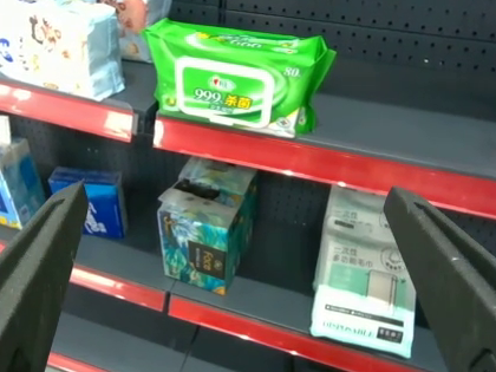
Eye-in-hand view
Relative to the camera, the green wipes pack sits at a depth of 42.1 cm.
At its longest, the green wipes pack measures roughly 18.8 cm.
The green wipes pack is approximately 10.8 cm in width.
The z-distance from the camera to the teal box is 64.2 cm.
